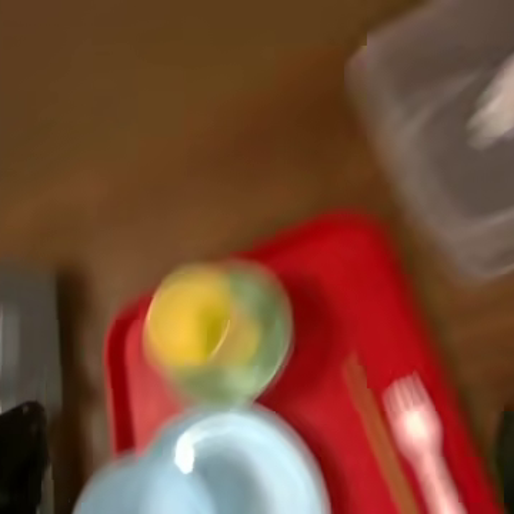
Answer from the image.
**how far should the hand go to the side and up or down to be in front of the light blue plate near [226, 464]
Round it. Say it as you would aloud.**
Left four centimetres and down twenty-six centimetres.

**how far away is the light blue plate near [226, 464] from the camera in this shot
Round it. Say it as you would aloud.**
Forty centimetres.

